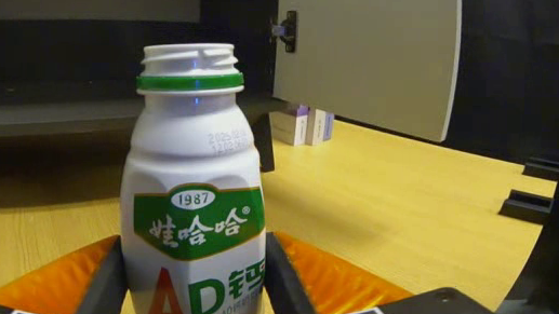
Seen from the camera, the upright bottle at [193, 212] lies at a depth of 4.4in.
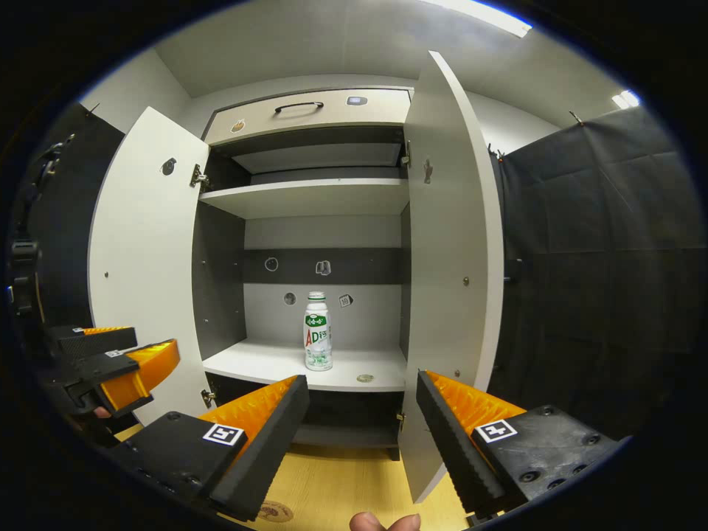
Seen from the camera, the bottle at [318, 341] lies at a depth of 19.6in.
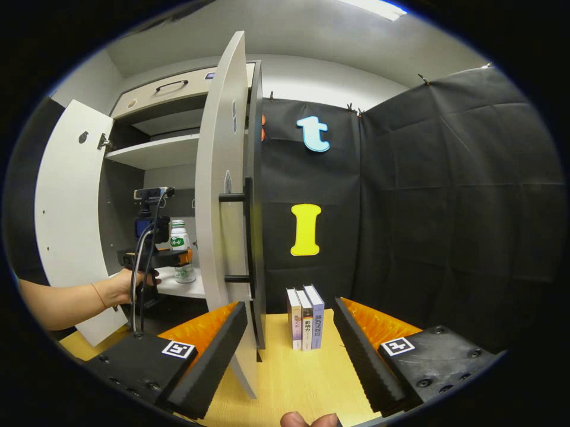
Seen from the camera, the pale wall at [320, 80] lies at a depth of 49.1in.
